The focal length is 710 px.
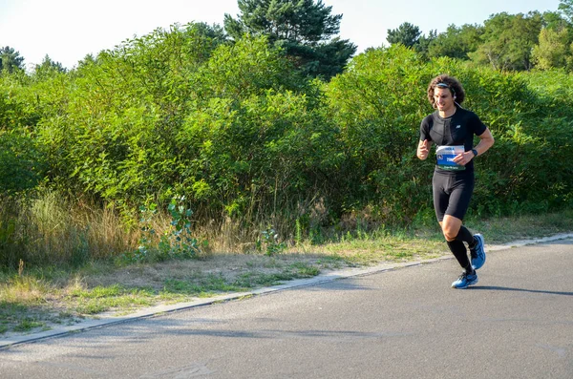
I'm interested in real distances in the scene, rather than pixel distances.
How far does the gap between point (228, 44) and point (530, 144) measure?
611 centimetres

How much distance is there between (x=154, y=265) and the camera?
326 inches

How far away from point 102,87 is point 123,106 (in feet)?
2.26

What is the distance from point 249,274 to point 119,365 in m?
3.10

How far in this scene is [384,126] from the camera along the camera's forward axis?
13.1m

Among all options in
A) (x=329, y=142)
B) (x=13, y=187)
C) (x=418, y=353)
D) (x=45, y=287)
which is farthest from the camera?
(x=329, y=142)

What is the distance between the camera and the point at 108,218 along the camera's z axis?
11008 mm

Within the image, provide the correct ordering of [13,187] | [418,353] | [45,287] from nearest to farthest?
[418,353]
[45,287]
[13,187]

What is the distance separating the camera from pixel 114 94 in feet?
41.9

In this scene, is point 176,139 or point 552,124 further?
point 552,124

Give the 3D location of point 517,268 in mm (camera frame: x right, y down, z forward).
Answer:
(2780, 955, 8500)

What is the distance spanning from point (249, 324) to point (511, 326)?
7.18 feet

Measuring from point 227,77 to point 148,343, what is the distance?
8.20m

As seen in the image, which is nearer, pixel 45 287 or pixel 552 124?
pixel 45 287

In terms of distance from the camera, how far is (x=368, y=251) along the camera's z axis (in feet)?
31.4

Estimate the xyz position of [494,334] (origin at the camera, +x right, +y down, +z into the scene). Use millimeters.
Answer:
(1653, 1155, 5613)

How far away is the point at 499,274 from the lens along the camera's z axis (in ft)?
26.8

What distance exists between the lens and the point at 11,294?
664cm

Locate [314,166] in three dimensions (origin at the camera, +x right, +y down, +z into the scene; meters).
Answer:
(0.51, -0.42, 12.88)

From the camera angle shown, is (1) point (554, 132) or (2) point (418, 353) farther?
(1) point (554, 132)

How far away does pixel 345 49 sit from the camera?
175ft

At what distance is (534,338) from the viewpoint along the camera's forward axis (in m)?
5.51

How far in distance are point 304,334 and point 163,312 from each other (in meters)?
1.40
